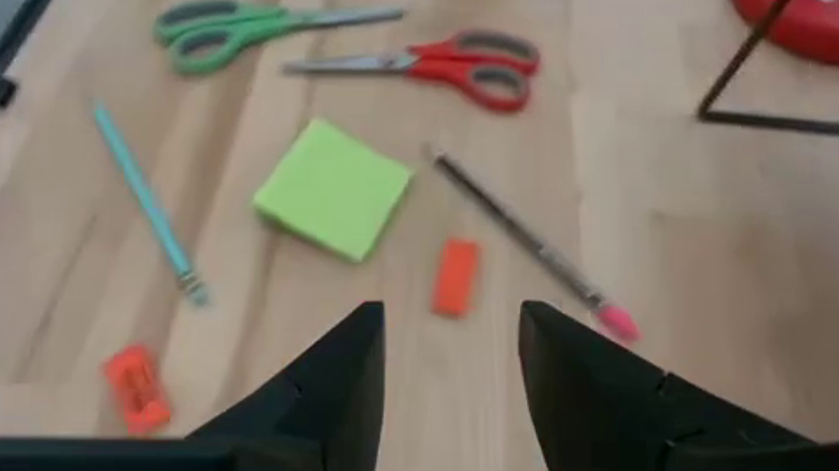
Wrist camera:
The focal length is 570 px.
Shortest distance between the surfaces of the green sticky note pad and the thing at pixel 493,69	64 millimeters
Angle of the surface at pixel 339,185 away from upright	79°
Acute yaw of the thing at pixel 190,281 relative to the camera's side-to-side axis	55°
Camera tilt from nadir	30°
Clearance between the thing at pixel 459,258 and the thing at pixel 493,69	114 millimeters
